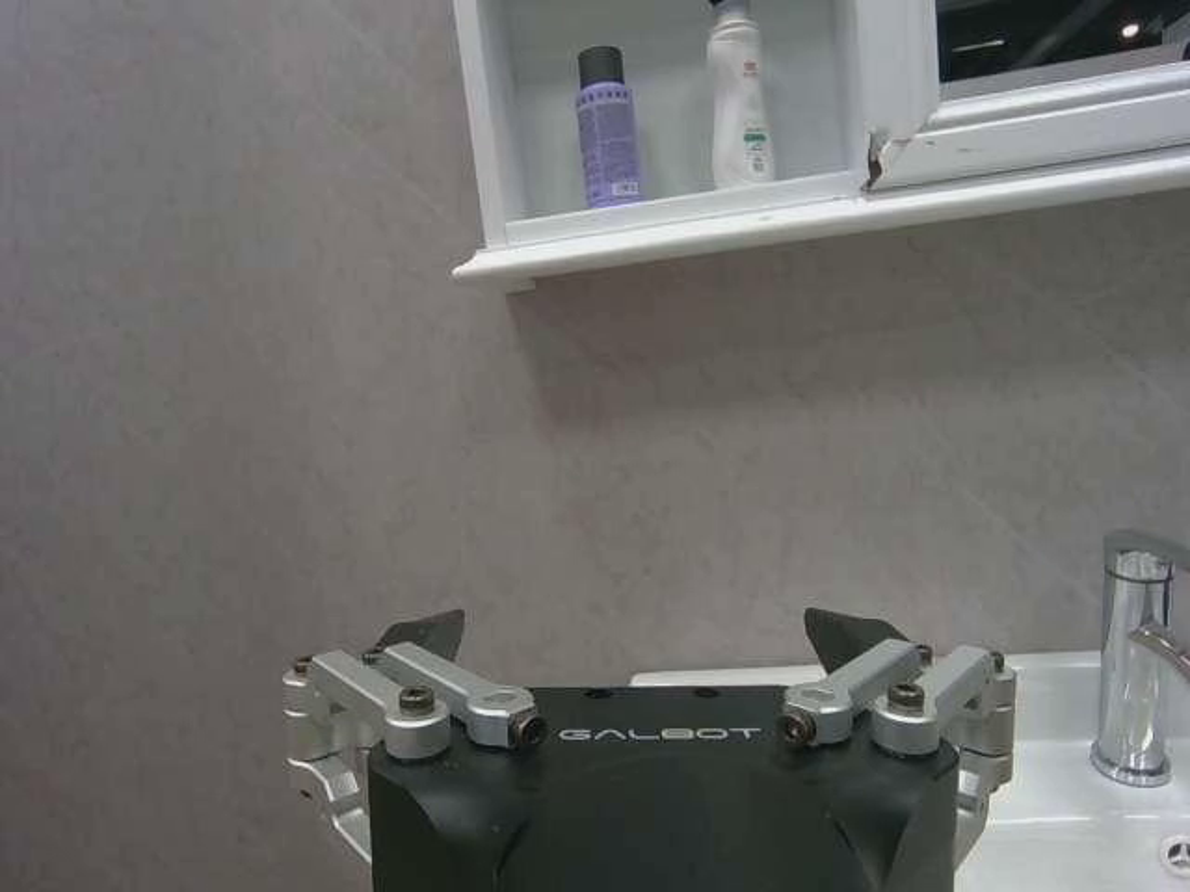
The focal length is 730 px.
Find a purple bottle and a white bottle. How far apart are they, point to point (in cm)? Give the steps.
Purple bottle: pixel (605, 101), depth: about 55.8 cm
White bottle: pixel (740, 158), depth: about 56.2 cm
Gap across the image: about 11.3 cm
Depth gap = 56.2 - 55.8 = 0.4 cm
Total distance = sqrt(gap across the image^2 + depth gap^2) = sqrt(11.3^2 + 0.4^2) = 11.3 cm
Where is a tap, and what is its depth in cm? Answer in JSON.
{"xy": [1142, 562], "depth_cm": 51.7}
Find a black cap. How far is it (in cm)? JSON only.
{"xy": [601, 64], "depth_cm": 55.7}
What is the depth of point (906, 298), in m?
0.580
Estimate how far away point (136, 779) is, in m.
0.805
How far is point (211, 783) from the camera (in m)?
0.797
